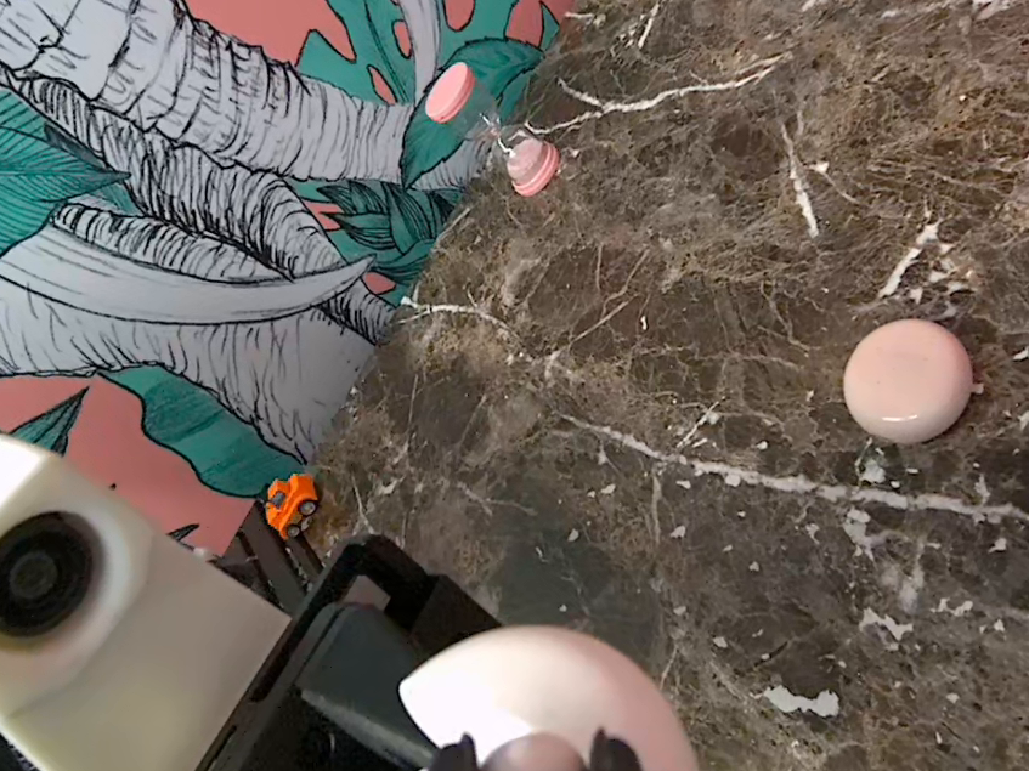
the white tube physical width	Not in frame
